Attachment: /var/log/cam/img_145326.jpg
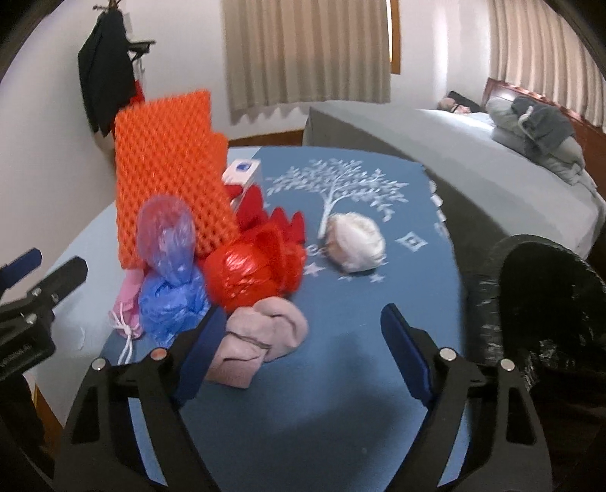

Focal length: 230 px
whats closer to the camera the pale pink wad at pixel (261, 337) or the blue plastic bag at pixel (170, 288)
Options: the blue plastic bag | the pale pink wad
the pale pink wad

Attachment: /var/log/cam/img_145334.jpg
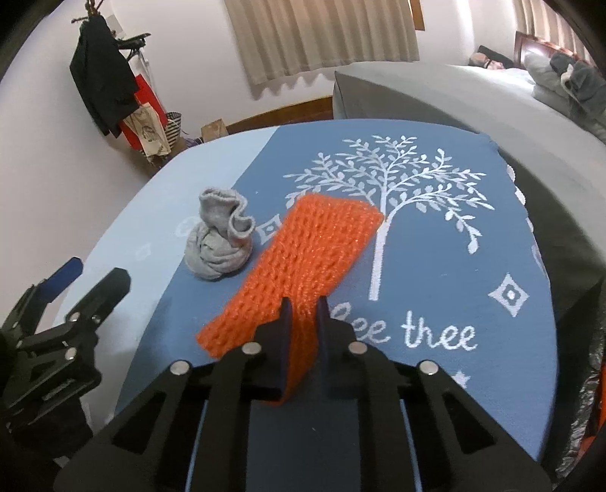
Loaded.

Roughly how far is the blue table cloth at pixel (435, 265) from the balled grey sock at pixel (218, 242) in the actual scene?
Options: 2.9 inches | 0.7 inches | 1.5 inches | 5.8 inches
5.8 inches

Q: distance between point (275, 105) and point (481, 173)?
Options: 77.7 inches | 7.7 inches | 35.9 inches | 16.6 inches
77.7 inches

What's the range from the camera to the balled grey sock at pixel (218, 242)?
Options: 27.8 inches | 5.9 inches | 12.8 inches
5.9 inches

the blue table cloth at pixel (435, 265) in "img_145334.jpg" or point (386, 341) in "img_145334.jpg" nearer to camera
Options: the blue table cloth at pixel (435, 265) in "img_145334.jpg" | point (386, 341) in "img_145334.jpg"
point (386, 341) in "img_145334.jpg"

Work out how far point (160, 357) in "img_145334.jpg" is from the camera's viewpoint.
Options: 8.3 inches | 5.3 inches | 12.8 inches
5.3 inches

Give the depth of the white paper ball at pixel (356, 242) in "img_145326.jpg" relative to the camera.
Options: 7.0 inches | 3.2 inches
7.0 inches

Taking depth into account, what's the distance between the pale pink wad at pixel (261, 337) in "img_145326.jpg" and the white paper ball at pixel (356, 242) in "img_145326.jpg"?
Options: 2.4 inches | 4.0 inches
4.0 inches

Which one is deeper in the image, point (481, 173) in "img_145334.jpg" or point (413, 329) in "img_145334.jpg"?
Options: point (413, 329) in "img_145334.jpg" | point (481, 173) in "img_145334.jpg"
point (481, 173) in "img_145334.jpg"

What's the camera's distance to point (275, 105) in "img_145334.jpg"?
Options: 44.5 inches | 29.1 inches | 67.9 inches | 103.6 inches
67.9 inches

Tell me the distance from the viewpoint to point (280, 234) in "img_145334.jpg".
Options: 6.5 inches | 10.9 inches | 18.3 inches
6.5 inches

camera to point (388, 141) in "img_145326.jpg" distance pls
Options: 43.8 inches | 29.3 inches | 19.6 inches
29.3 inches

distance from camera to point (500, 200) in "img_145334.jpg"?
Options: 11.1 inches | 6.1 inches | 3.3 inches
6.1 inches

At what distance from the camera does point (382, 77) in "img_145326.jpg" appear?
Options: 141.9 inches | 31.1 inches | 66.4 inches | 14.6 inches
66.4 inches

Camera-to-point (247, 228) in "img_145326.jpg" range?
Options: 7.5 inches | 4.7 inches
7.5 inches

